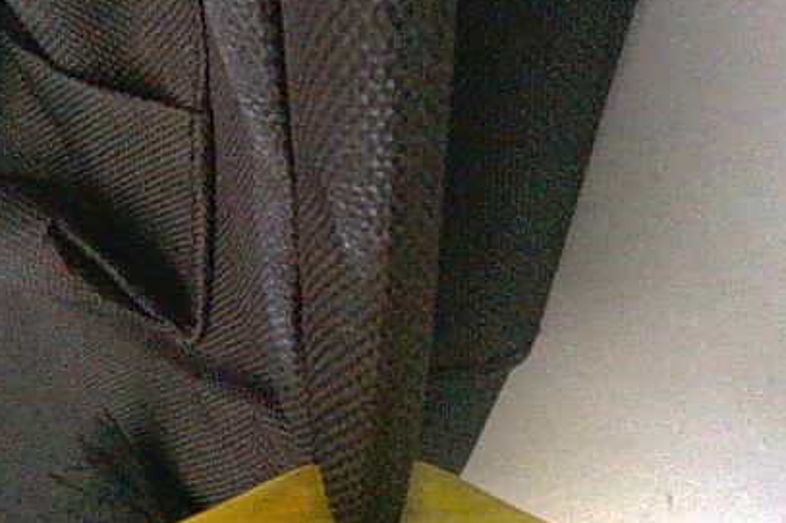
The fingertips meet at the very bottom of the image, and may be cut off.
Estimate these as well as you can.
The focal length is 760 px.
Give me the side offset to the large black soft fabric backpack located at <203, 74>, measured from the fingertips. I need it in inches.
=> I'd say 1.1 inches to the left.
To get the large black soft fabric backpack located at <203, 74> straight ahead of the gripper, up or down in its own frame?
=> It's up.
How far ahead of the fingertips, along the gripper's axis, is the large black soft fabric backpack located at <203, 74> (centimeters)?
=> Close to 5.5 centimeters.
